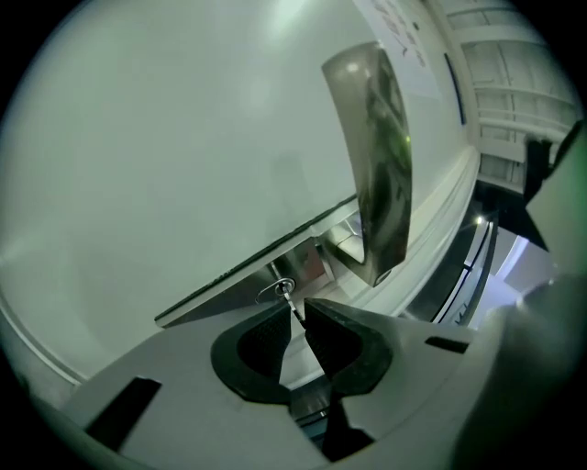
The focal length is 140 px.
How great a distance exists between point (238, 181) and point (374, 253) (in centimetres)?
9.1

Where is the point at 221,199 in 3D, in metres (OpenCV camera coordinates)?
(-0.047, -0.021, 0.081)

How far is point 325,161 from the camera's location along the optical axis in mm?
97

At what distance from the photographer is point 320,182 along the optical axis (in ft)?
0.334

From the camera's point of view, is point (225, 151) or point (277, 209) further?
point (277, 209)

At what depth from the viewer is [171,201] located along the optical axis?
69 mm

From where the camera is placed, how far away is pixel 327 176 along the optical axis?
0.102m

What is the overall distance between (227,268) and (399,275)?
0.658 ft

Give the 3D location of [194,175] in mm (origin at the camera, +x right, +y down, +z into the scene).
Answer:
(-61, -34, 70)

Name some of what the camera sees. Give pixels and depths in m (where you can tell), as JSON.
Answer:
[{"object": "big handle", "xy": [385, 166]}, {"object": "round lock cylinder", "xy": [279, 289], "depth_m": 0.112}]

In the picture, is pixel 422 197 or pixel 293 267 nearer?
pixel 293 267

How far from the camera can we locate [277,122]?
7.7 cm

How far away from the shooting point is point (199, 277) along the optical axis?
0.292 ft

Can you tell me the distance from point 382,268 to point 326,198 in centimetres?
6.6

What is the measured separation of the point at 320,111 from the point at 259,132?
1.94 inches

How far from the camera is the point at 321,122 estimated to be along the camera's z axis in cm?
8.6

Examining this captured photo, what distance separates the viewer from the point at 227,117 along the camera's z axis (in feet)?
0.212

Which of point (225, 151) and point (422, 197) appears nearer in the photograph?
point (225, 151)
